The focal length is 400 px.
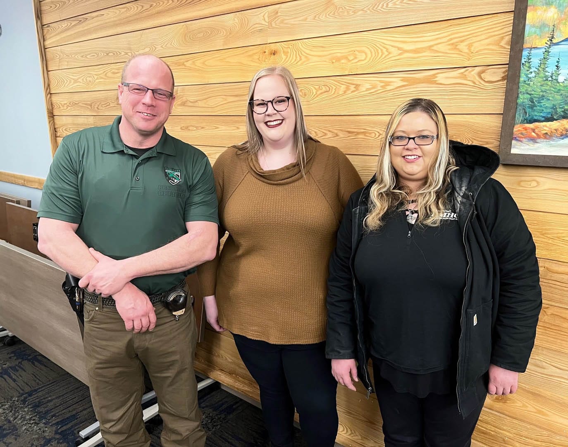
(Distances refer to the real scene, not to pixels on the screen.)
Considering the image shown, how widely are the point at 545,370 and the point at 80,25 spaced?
3.11 meters

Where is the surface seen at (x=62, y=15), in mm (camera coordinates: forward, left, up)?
(2711, 1507, 1417)

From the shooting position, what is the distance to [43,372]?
2463 mm

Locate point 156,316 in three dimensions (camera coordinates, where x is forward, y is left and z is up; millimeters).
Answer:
(1396, 448, -324)

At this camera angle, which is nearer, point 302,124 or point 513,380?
point 513,380

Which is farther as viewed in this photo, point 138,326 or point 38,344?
point 38,344

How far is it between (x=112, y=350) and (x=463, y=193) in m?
1.23

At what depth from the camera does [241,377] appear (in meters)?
2.24

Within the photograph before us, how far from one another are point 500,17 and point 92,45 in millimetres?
2370

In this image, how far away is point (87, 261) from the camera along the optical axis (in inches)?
48.9

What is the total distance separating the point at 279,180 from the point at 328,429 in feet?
3.03

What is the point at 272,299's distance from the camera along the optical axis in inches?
53.2

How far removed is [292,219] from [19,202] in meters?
2.76

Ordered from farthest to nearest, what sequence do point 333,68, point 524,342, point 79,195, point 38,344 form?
point 38,344
point 333,68
point 79,195
point 524,342

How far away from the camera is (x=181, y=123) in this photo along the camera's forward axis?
7.24ft

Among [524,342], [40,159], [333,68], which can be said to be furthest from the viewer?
[40,159]

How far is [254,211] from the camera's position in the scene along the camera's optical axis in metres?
1.32

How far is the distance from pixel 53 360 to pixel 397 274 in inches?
77.7

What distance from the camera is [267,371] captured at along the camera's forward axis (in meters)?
1.44

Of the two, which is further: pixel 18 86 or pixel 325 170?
pixel 18 86

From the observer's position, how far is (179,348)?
146 cm

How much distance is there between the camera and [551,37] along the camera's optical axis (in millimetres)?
1145

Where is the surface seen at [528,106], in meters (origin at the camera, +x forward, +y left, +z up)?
(1.21, -0.74, 0.36)
